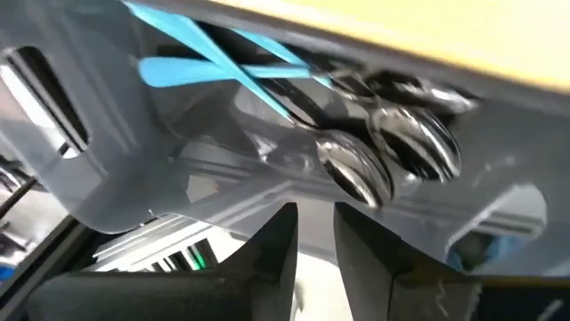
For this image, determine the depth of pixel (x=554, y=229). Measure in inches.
7.6 inches.
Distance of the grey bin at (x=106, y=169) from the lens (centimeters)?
18.9 centimeters.
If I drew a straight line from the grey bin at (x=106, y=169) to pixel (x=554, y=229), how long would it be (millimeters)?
303 millimeters.
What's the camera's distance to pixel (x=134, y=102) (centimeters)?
18.9 centimeters.
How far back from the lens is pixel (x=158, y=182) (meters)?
0.214 meters.
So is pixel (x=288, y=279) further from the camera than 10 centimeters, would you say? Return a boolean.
False
